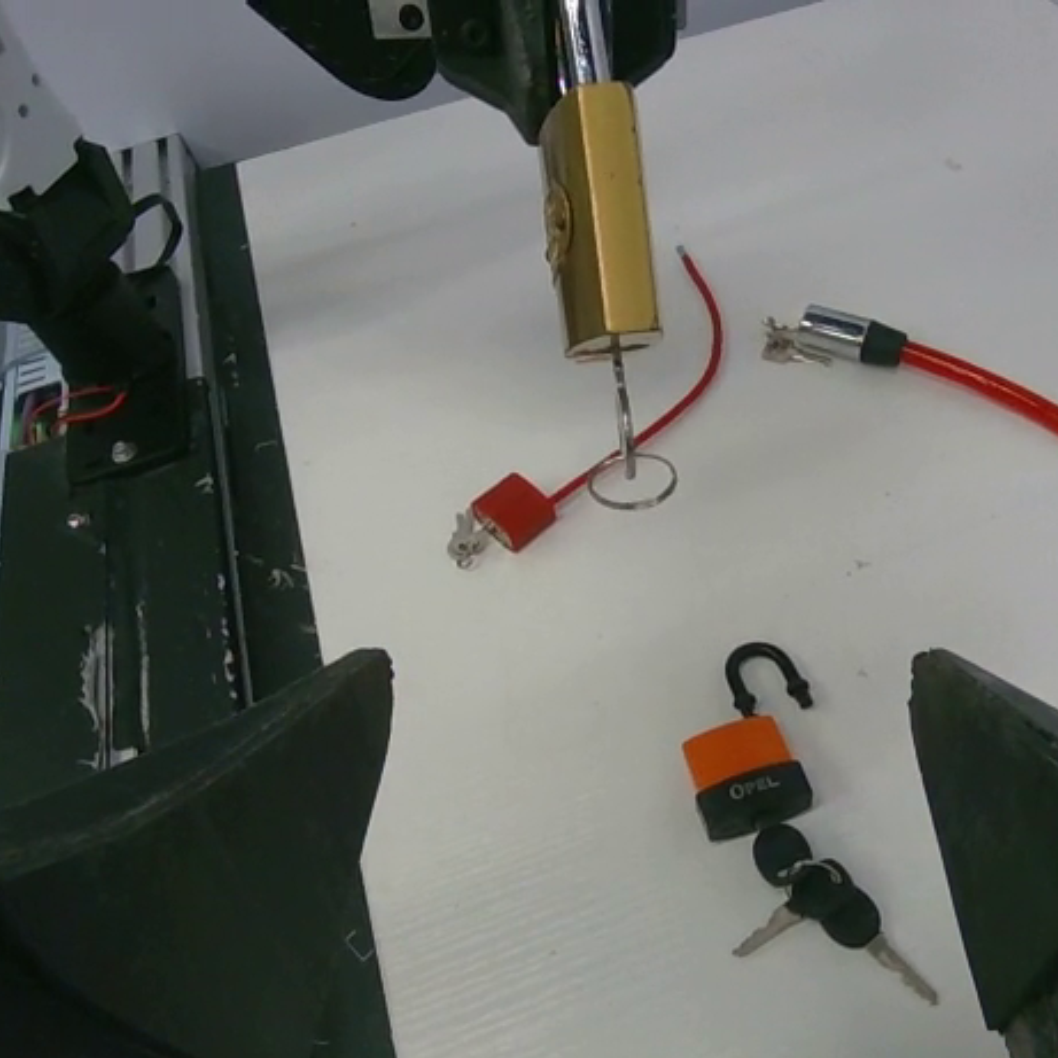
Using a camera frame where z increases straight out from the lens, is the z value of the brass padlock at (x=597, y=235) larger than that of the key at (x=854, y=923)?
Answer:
No
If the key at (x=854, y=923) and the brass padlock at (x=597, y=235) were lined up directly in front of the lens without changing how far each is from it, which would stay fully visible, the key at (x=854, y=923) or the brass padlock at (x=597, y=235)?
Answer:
The brass padlock
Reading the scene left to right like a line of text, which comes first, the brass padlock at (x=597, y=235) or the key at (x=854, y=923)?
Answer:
The brass padlock
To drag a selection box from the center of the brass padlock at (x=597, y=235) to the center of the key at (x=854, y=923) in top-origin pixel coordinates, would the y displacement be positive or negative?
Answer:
Positive
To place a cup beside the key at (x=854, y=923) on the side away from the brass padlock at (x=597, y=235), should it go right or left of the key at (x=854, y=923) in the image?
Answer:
Right
